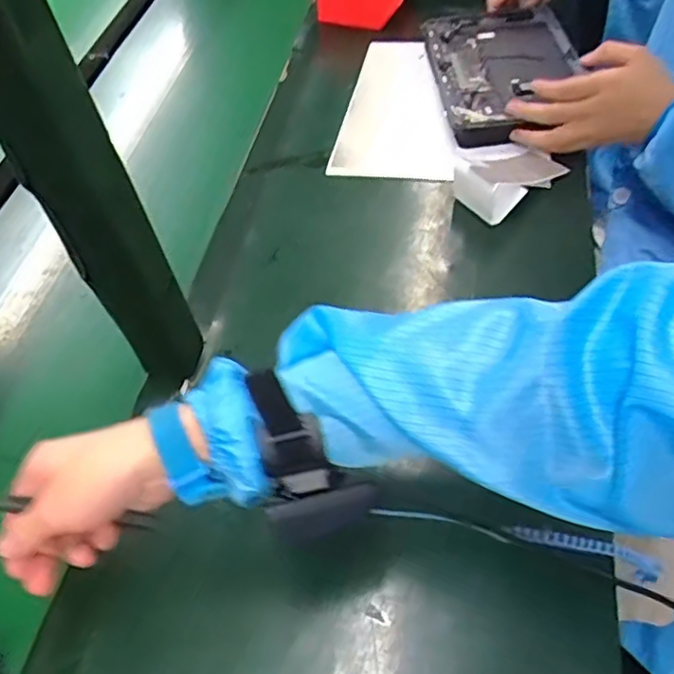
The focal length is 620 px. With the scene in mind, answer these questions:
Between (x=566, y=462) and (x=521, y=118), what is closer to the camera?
(x=566, y=462)

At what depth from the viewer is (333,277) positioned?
2.108 ft

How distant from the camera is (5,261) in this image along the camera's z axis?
70.1 centimetres

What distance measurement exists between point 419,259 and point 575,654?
0.37 meters

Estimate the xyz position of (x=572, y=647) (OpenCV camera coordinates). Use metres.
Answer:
(0.153, 0.203, 0.412)

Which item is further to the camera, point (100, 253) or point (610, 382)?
point (100, 253)

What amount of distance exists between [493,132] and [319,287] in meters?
0.30

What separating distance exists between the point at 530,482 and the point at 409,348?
0.10m

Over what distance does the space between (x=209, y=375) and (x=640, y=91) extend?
600 millimetres

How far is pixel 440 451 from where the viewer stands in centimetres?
34.3

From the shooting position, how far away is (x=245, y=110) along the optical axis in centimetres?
86.9

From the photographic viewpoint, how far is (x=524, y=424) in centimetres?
32.8

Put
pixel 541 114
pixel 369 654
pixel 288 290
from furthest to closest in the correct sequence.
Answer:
pixel 541 114 → pixel 288 290 → pixel 369 654

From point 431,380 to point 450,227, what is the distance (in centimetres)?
36.5

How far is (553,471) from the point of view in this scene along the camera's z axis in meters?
0.33

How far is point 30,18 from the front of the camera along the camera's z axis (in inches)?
12.65

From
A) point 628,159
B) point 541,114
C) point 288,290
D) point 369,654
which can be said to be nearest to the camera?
point 369,654

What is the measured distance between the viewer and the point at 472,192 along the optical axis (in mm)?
656

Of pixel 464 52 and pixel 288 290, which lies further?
pixel 464 52

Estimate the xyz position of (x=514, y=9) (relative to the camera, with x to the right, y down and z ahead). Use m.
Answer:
(0.252, -0.469, 0.917)

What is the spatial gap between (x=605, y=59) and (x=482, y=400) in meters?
0.56

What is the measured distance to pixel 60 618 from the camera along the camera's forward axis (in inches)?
16.99

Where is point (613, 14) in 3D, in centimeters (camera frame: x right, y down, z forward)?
(43.9, -51.3, 103.1)
